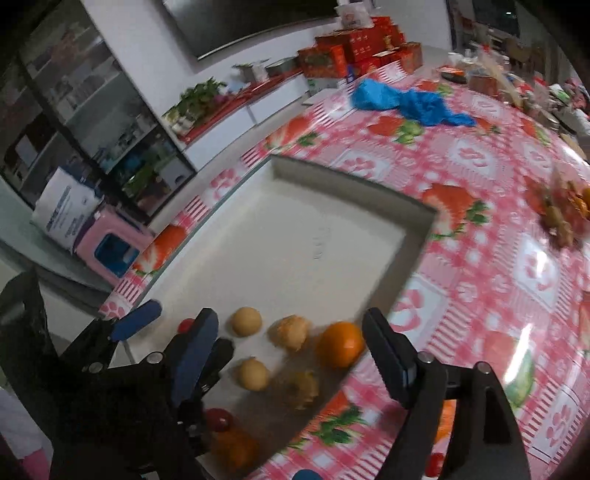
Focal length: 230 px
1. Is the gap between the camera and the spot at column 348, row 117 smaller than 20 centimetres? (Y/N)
N
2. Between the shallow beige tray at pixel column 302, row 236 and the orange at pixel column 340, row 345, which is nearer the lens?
the orange
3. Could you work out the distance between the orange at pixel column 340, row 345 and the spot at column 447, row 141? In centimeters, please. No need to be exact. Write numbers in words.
thirty-two centimetres
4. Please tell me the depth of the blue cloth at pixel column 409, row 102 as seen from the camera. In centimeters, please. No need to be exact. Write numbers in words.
twenty-nine centimetres
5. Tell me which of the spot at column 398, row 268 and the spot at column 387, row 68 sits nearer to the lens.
the spot at column 398, row 268
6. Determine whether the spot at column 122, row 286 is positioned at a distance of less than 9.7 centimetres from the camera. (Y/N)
N
